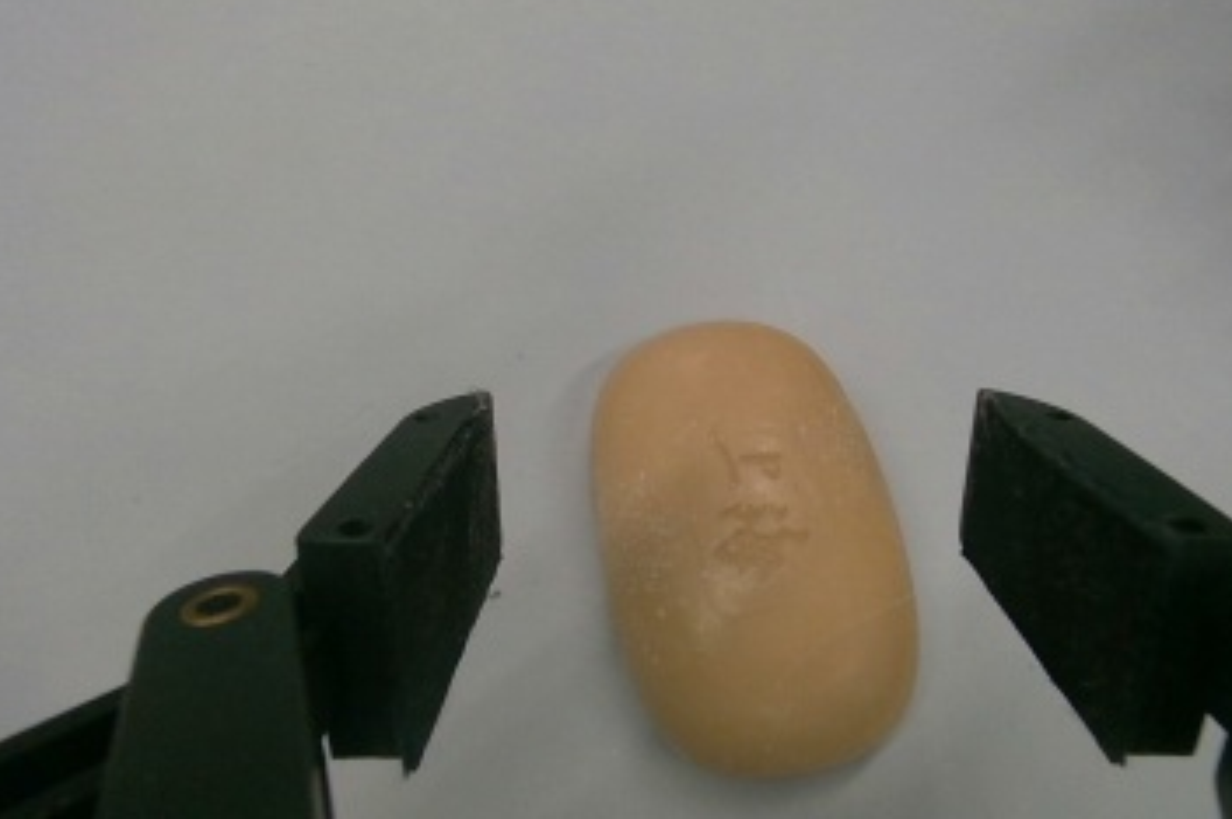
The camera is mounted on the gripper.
The estimated width of the soap bar is 5.6 cm.
In real life, the soap bar is about 8.9 cm long.
